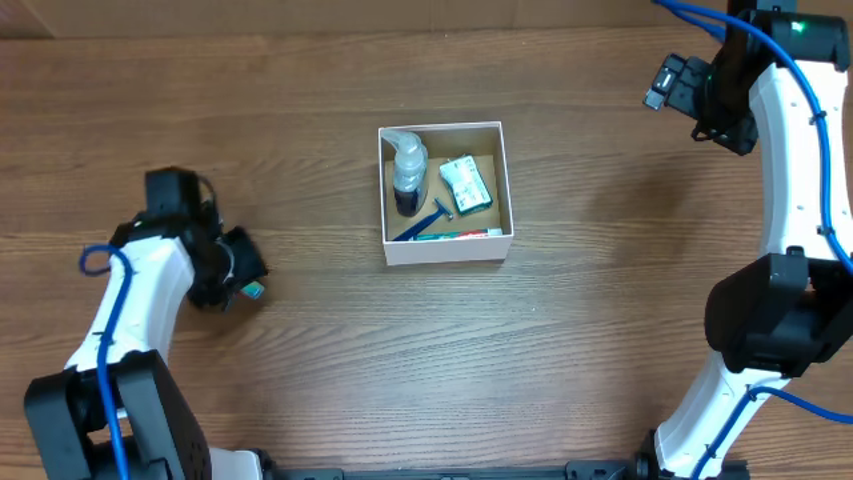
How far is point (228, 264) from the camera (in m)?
0.75
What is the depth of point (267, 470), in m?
0.69
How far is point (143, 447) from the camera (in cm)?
42.8
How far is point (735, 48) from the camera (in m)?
0.56
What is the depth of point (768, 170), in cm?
52.6
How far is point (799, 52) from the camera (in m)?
0.52
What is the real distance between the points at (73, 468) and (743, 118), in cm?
74.0
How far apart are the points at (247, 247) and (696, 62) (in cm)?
59.3
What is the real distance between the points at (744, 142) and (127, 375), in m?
0.69
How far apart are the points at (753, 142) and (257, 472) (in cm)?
69.0
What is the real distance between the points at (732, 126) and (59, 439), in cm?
72.6
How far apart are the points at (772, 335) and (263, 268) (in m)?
0.57
